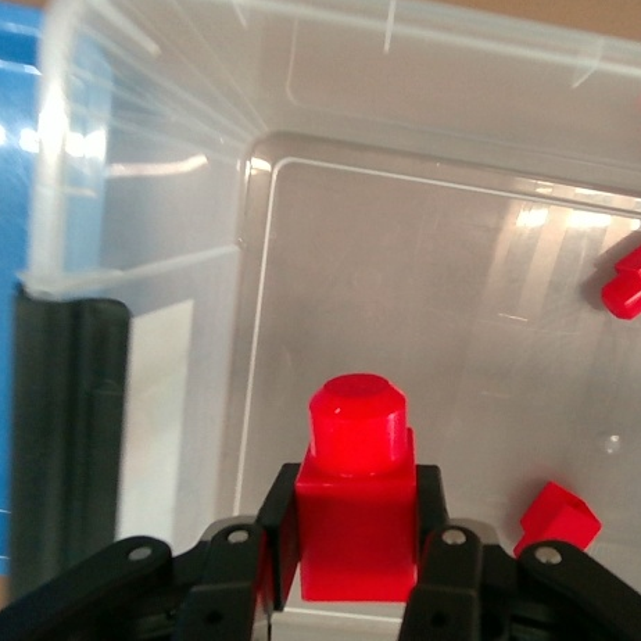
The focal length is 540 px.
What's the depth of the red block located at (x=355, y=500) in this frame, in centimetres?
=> 13.7 cm.
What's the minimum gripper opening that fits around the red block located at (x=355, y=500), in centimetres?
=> 3.1 cm.
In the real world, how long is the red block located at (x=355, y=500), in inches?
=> 2.4 in.
